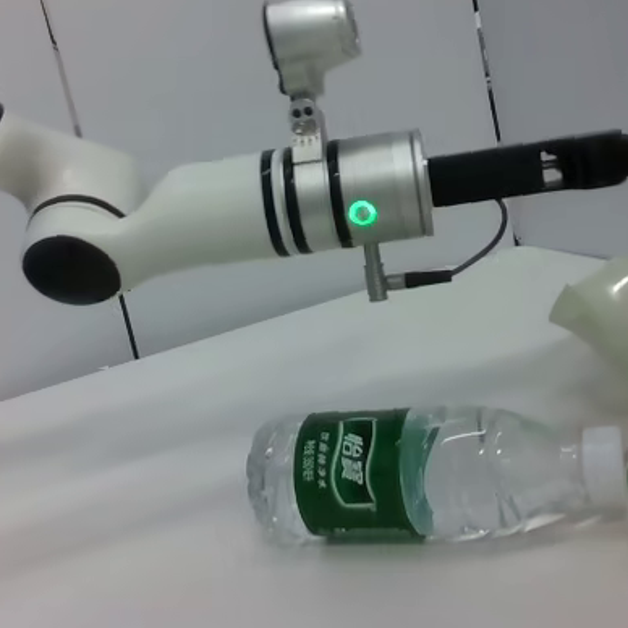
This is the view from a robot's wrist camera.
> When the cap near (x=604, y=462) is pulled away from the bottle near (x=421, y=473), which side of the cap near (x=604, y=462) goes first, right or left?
Right
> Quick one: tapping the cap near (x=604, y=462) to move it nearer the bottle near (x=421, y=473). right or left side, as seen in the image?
Right
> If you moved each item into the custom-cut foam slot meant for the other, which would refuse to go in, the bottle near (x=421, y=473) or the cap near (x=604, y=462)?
The bottle
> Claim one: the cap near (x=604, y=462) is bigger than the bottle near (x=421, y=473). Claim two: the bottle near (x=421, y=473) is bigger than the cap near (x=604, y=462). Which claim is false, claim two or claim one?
Claim one
